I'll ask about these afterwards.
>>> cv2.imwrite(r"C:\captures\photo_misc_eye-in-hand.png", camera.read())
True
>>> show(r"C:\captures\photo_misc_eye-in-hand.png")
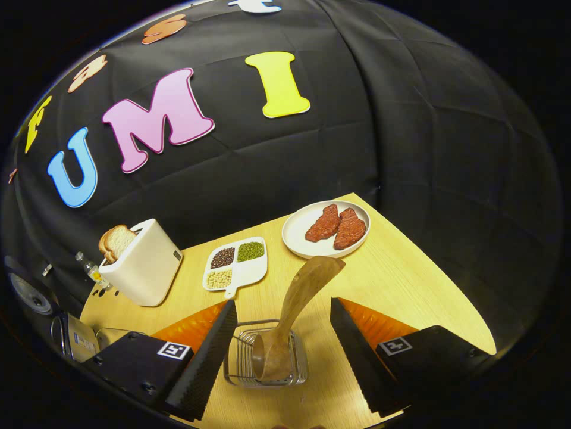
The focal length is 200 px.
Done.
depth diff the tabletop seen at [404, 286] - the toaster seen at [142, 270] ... -7 cm
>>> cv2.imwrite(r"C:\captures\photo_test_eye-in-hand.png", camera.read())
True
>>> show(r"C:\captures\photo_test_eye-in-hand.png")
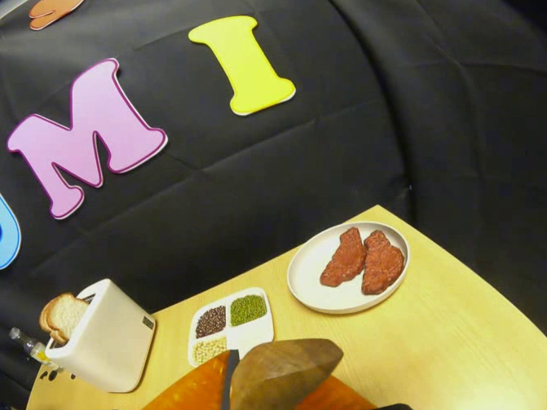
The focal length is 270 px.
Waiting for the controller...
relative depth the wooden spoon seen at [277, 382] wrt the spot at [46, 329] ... -20 cm
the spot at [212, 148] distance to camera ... 58 cm
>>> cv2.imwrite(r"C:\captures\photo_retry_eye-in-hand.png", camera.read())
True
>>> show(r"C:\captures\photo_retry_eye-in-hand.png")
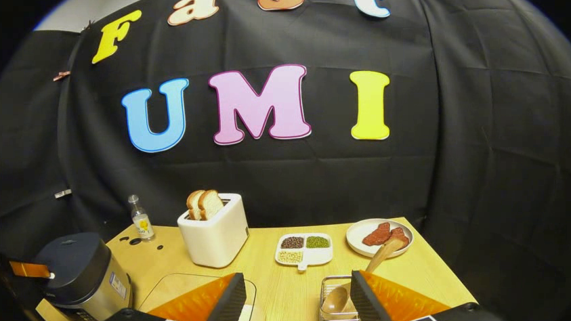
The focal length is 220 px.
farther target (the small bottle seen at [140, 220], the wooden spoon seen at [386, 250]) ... the small bottle
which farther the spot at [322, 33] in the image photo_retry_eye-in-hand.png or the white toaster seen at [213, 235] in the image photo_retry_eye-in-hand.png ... the spot at [322, 33] in the image photo_retry_eye-in-hand.png
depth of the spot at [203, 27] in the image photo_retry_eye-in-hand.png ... 68 cm
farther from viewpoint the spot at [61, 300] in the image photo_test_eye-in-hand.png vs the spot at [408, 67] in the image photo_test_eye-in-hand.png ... the spot at [408, 67] in the image photo_test_eye-in-hand.png
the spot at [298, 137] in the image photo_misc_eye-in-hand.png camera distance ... 61 cm
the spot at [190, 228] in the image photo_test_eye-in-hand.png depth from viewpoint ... 61 cm
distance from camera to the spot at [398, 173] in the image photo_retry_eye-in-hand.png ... 86 cm
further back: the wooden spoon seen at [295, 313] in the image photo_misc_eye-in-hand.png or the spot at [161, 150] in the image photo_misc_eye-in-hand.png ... the spot at [161, 150] in the image photo_misc_eye-in-hand.png
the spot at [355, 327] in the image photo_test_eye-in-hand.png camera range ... 31 cm
